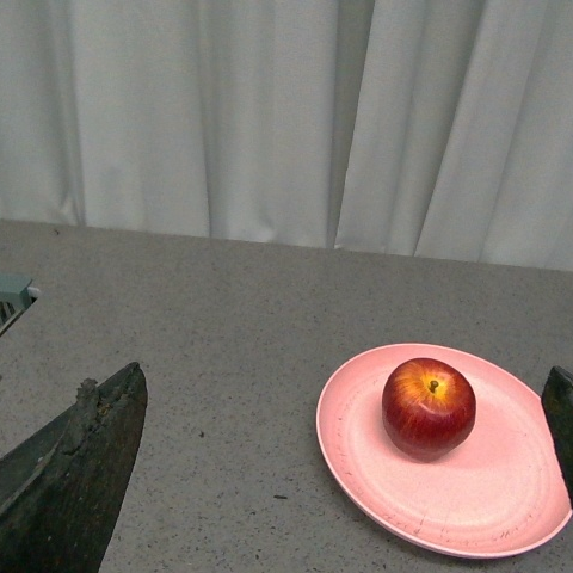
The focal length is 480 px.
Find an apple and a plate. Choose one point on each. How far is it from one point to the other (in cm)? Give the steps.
Apple: pixel (429, 399), depth: about 39.1 cm
Plate: pixel (492, 500), depth: about 39.1 cm
Difference in the image plane: about 9.9 cm
Depth difference = 39.1 - 39.1 = 0.0 cm
Distance = sqrt(difference in the image plane^2 + depth difference^2) = sqrt(9.9^2 + 0.0^2) = 9.9 cm
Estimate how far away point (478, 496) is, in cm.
39.4
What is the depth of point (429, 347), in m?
0.514
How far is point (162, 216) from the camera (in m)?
0.753
